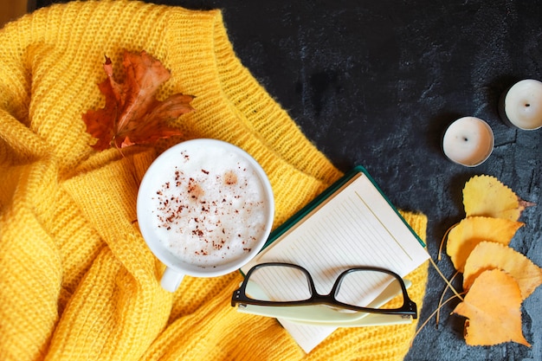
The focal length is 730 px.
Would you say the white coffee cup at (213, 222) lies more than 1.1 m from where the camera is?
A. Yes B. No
B
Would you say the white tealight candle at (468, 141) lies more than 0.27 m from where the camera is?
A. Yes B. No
A
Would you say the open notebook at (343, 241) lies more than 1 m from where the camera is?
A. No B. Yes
A
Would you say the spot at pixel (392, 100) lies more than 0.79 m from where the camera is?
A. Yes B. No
B
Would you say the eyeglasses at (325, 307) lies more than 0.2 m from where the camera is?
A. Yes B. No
A
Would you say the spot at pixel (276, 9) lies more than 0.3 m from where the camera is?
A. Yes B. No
A
